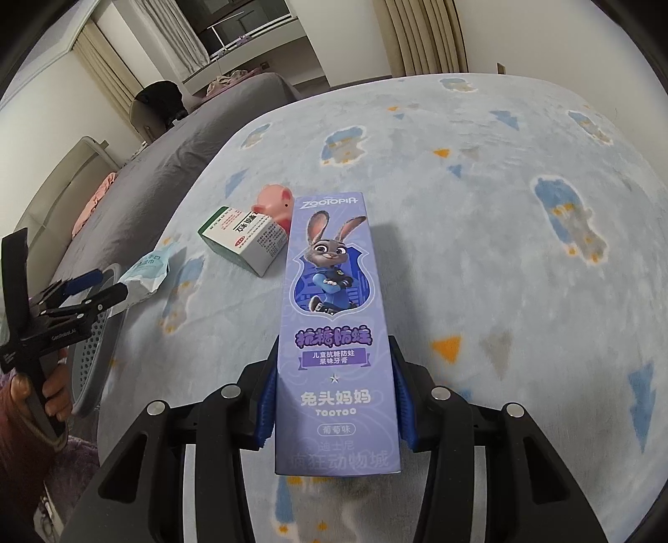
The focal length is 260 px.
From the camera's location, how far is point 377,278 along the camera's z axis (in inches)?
4.45

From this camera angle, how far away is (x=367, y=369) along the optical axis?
9.1cm

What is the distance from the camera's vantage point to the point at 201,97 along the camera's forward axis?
6.140ft

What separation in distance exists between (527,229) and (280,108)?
49.5cm

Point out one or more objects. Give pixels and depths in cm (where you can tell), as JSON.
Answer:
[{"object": "packet", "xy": [146, 272], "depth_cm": 21.4}, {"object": "pink pig toy", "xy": [276, 201], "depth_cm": 19.2}, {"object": "purple Zootopia toothpaste box", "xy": [334, 301], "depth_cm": 10.8}, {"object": "bin", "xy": [96, 343]}]

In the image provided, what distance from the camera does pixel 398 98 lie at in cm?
28.7

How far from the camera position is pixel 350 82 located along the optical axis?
1.528 metres

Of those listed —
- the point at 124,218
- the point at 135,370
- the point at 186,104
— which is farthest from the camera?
the point at 186,104

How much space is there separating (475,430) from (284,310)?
8.7cm

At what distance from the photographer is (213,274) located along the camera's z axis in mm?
214

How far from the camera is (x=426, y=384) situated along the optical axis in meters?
0.082

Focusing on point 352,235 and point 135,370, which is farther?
point 135,370

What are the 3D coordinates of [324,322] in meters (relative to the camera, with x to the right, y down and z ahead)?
(-0.004, 0.015, 0.103)

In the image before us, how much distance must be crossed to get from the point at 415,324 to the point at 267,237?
11.6 centimetres

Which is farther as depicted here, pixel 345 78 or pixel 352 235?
pixel 345 78

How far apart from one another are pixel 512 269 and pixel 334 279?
0.106 metres

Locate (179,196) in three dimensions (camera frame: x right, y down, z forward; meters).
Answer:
(-0.422, -0.239, 0.574)

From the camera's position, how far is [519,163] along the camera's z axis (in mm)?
162
